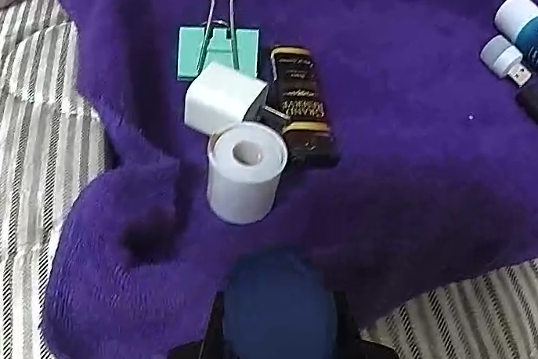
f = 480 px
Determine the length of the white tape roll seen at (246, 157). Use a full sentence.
The longest measurement of the white tape roll seen at (246, 157) is around 1.6 inches.
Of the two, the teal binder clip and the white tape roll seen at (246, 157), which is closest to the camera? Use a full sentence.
Of the teal binder clip and the white tape roll seen at (246, 157), the camera is closer to the white tape roll.
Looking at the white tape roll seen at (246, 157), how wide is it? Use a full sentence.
From the image, the width of the white tape roll seen at (246, 157) is estimated at 1.1 inches.
